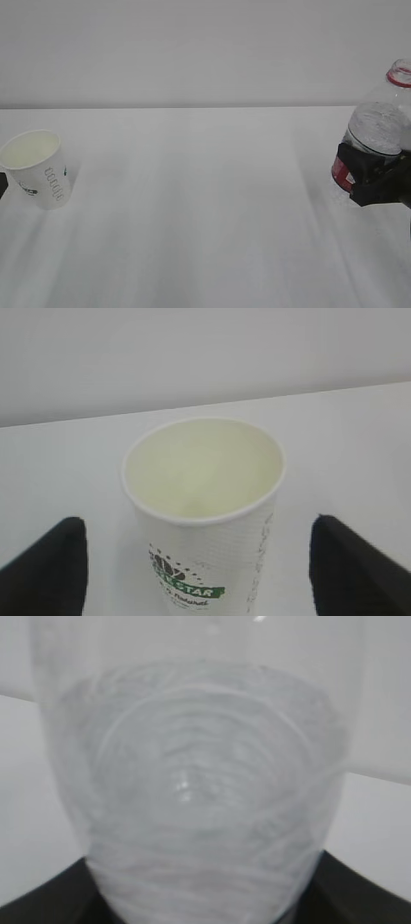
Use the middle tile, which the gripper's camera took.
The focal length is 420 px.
(1) What distance separates point column 325, row 497 from the camera in centimetres? Reply in plain English.
Solution: That's 35.9 cm.
(2) What distance separates the cup @ column 206, row 529 from the camera in centimetres? Reply in plain English.
Solution: That's 18.7 cm.
(3) What distance separates point column 399, row 602 from the camera in centimetres? Reply in plain English.
Solution: That's 7.7 cm.
(4) What distance separates point column 368, row 362 from the camera in centimetres? Reply in plain English.
Solution: That's 52.2 cm.
(5) What distance separates point column 4, row 594 from the camera in centimetres? Reply in plain English.
Solution: That's 7.7 cm.
(6) What distance separates point column 54, row 611 from the camera in centimetres? Reply in plain English.
Solution: That's 9.2 cm.
(7) Give me the difference in range between point column 248, row 452 and point column 384, row 602, the first being farther. Use centimetres. Reply in plain English.
Solution: It's 16.8 cm farther away.
(8) Could you work out the distance between point column 325, row 497 and the cup @ column 206, row 529 in centimetres? Reply in plain English.
Solution: ~19.8 cm
